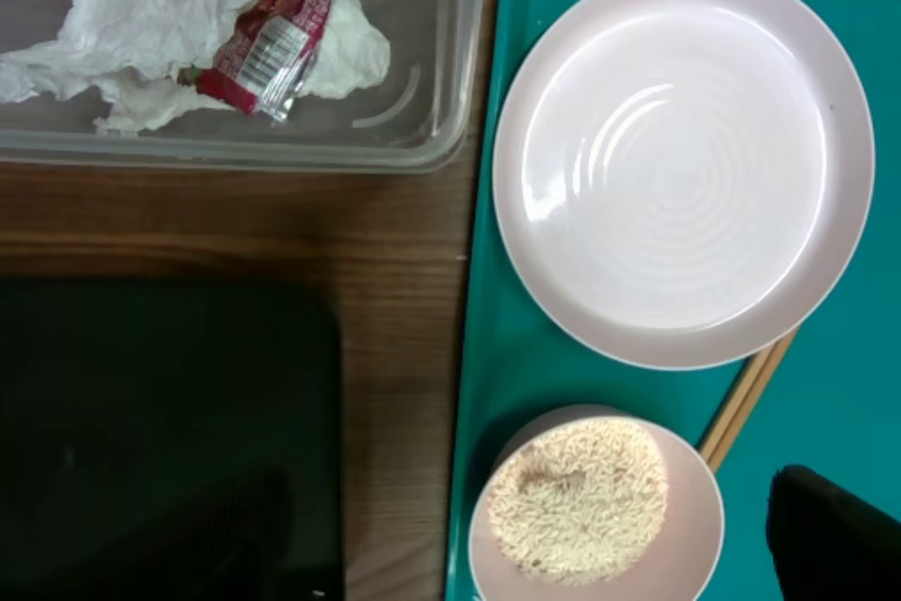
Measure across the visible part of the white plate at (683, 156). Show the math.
True size ~ 18.5 cm
Edge pixels: (493, 166), (873, 166)
Apparent size = 873 - 493 = 380 px
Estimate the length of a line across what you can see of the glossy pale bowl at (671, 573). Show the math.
True size ~ 11.6 cm
Edge pixels: (477, 503), (720, 503)
Apparent size = 720 - 477 = 243 px
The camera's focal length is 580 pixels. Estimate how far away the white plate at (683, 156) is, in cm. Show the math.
Depth = focal length * true size / apparent size = 580 * 18.5 / 380 = 28.2 cm
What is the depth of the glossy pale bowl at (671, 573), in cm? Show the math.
Depth = focal length * true size / apparent size = 580 * 11.6 / 243 = 27.7 cm
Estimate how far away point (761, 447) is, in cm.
32.0
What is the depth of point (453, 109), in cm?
26.3
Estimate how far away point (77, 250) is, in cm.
25.4
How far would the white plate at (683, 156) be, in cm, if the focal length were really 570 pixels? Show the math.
Depth = focal length * true size / apparent size = 570 * 18.5 / 380 = 27.8 cm
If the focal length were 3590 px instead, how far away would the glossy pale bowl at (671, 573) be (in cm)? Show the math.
Depth = focal length * true size / apparent size = 3590 * 11.6 / 243 = 171.4 cm
